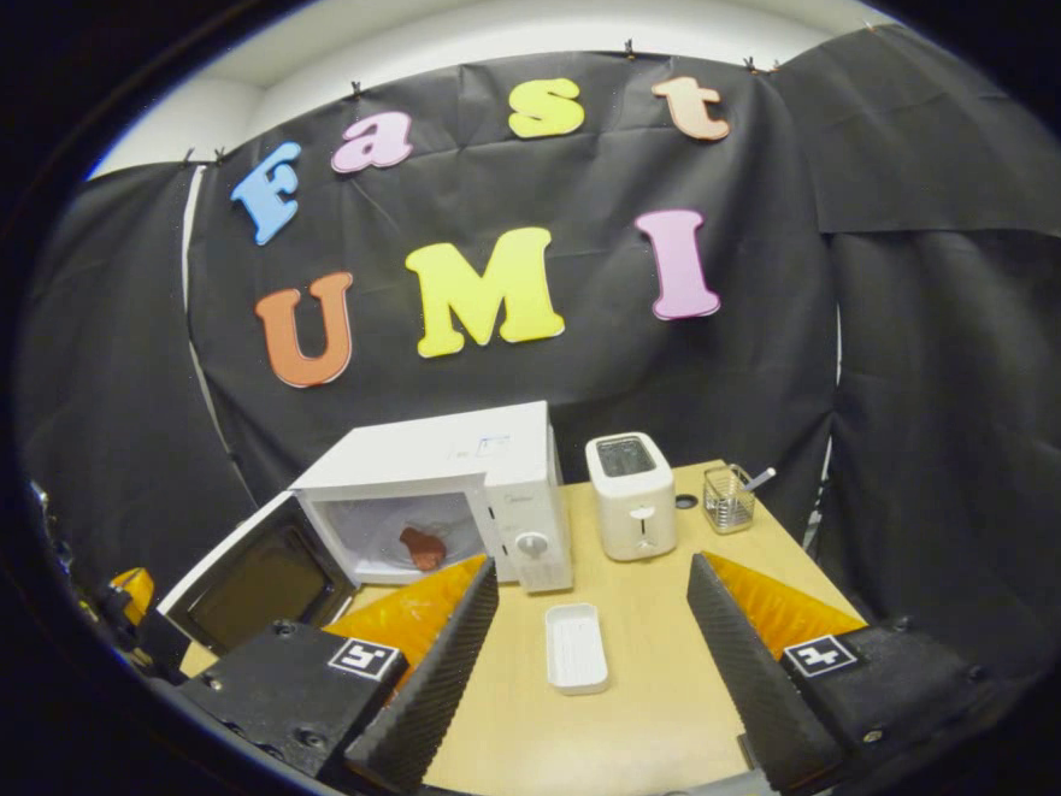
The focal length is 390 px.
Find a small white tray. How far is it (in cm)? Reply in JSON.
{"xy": [576, 648], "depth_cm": 41.2}
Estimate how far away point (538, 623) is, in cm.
47.7
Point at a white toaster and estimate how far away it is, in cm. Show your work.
Position in the image: (629, 467)
Opposite edges: (599, 501), (673, 487)
Size in pixels = √((673 − 599)² + (501 − 487)²) = 75 px
True size ≈ 11.3 cm
Distance = focal length × true size ÷ size in pixels = 390 × 11.3 ÷ 75 = 58.8 cm
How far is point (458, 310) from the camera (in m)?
0.877
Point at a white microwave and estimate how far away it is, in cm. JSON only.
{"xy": [431, 491], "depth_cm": 47.2}
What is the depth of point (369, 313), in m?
0.835
